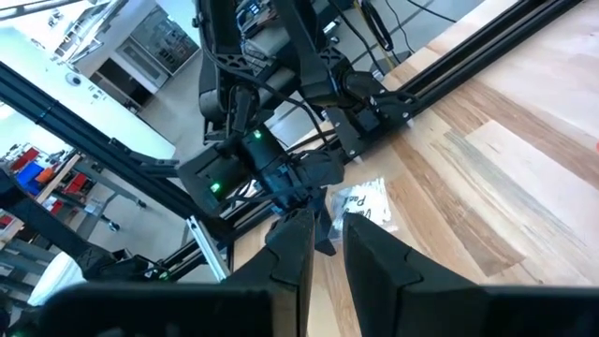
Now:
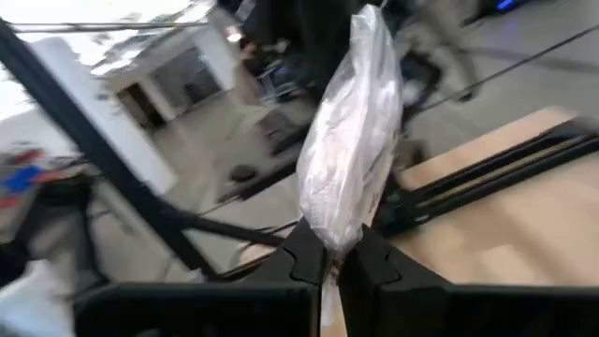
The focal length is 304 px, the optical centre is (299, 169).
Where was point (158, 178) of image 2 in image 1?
[159, 152]
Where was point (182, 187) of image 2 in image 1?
[182, 154]
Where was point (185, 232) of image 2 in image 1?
[169, 179]
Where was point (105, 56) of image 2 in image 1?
[65, 37]
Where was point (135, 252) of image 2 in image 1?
[154, 225]
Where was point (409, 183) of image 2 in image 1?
[392, 84]
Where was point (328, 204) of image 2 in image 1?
moved
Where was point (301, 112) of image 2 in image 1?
[271, 40]
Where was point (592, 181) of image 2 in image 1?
[582, 31]
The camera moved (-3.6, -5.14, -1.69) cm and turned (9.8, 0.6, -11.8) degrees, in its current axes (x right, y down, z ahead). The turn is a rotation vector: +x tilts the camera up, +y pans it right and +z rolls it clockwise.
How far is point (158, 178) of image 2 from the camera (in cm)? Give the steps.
Match in image 1: (159, 152)
Lens distortion: small
Corrected for the turn = (159, 152) rotated by (-9.8, -0.6, 11.8) degrees = (157, 175)
Disparity in y = 175 − 178 = -3 px, too small to triangulate
Depth by eye ≈ 413.5 cm
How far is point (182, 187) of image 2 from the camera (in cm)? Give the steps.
Match in image 1: (182, 154)
Lens distortion: small
Corrected for the turn = (182, 154) rotated by (-9.8, -0.6, 11.8) degrees = (179, 182)
Disparity in y = 182 − 187 = -5 px, too small to triangulate
Depth by eye ≈ 407.2 cm
